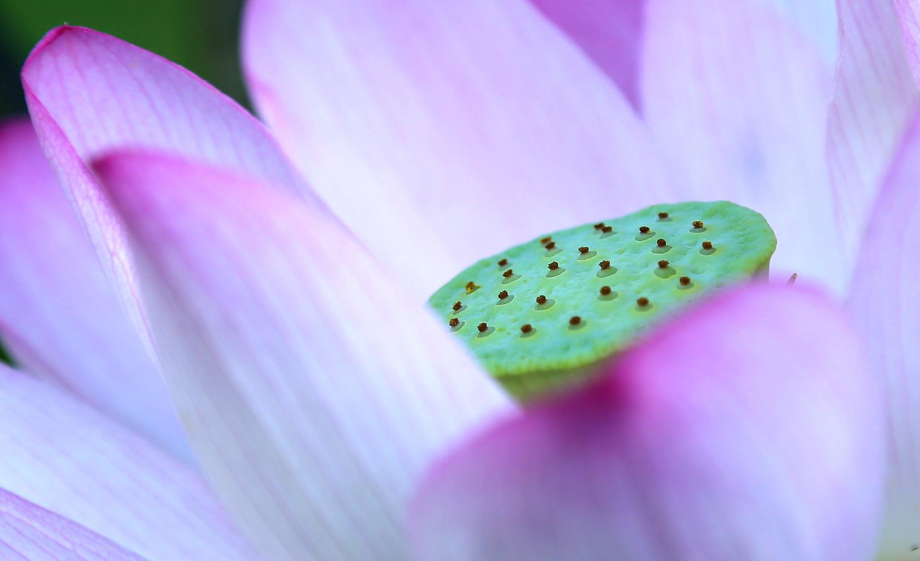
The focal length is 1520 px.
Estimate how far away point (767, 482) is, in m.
0.139
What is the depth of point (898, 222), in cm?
16.3
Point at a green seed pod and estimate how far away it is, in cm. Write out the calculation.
Pixel: (597, 290)
Edge pixels: (462, 339), (768, 226)
Size in the image = √((768 - 462)² + (339 - 226)²) = 326 px
True size ≈ 4.2 cm
Distance from the camera = focal length · true size / size in the image = 1520 · 4.2 / 326 = 19.6 cm
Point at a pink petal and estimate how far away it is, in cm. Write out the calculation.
Pixel: (682, 451)
Edge pixels: (413, 521), (877, 399)
Size in the image = √((877 - 413)² + (521 - 399)²) = 480 px
True size ≈ 4.4 cm
Distance from the camera = focal length · true size / size in the image = 1520 · 4.4 / 480 = 13.9 cm
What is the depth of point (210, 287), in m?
0.158
